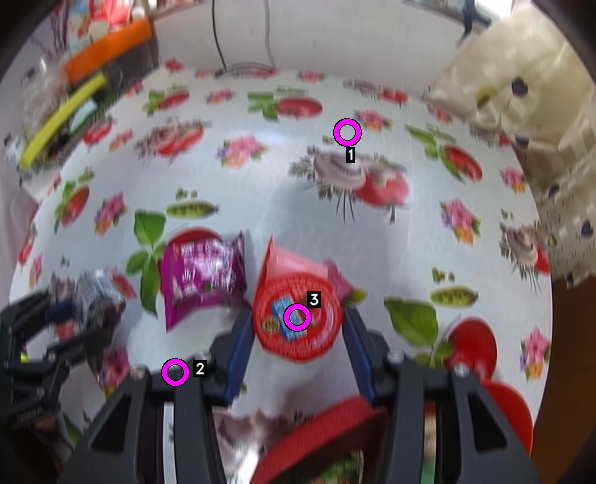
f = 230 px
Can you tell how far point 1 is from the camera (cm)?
approx. 22.4 cm
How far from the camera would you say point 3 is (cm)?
approx. 10.5 cm
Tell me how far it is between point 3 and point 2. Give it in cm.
approx. 6.0 cm
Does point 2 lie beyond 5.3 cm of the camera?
yes
